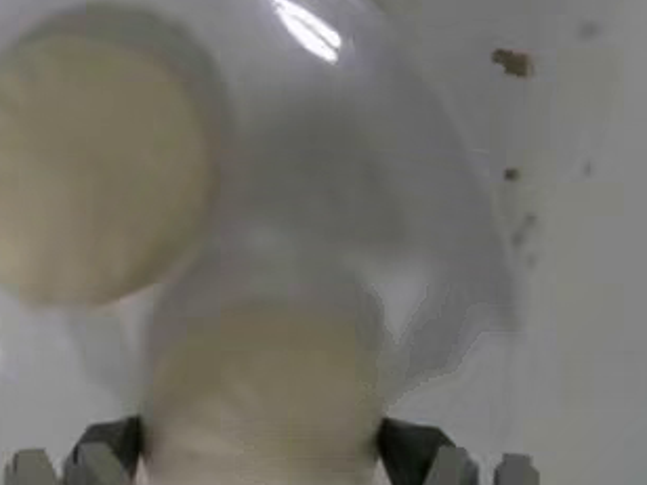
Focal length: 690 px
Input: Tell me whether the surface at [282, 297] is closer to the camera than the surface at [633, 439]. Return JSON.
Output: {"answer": true}
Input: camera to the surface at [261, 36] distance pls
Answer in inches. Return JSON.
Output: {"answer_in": 8.6}
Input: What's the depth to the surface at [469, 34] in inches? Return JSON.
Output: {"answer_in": 9.8}
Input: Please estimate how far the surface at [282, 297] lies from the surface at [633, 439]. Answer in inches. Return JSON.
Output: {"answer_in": 5.9}
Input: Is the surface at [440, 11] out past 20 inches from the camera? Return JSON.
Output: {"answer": false}
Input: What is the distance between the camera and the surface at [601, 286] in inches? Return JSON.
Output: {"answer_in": 10.6}
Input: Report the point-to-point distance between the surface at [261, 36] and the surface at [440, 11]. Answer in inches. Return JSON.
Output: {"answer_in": 2.6}
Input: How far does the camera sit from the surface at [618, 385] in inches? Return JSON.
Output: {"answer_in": 10.8}
